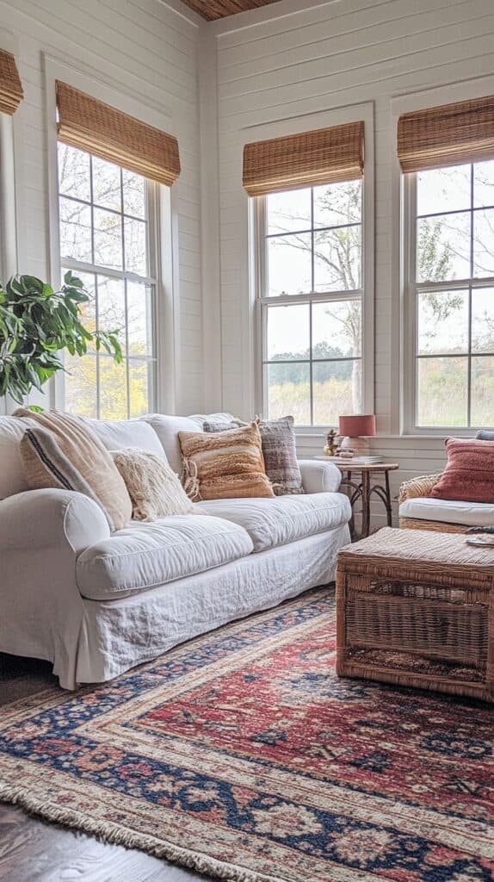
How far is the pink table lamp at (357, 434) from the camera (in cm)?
508.2
